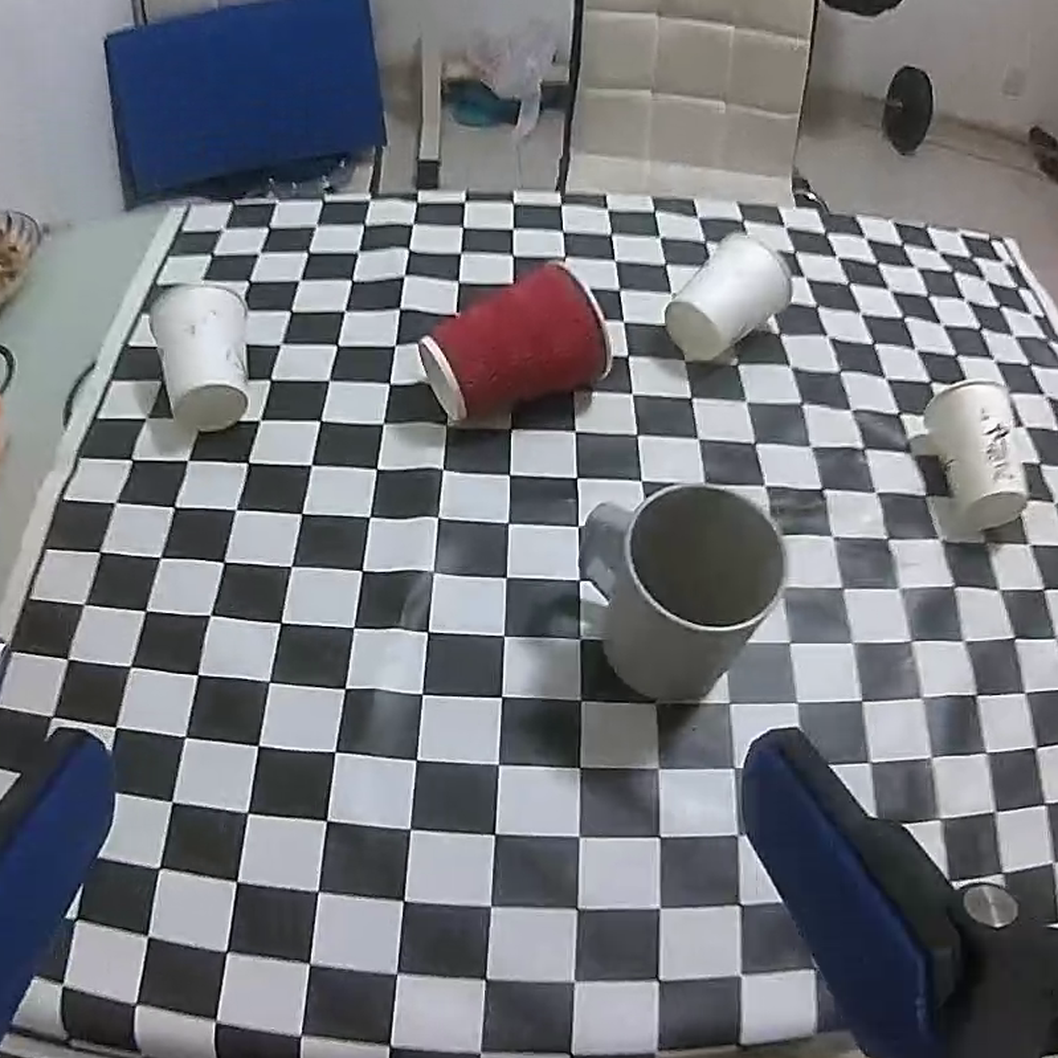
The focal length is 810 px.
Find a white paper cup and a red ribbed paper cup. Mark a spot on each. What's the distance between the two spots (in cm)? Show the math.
White paper cup: pixel (200, 322), depth: about 54.1 cm
Red ribbed paper cup: pixel (531, 340), depth: about 51.5 cm
Offset in the image plane: about 22.6 cm
Depth offset = 54.1 - 51.5 = 2.6 cm
Straight-line distance = sqrt(offset in the image plane^2 + depth offset^2) = sqrt(22.6^2 + 2.6^2) = 22.7 cm
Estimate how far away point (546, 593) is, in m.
0.48
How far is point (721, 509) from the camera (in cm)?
39.5
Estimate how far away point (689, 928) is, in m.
0.36
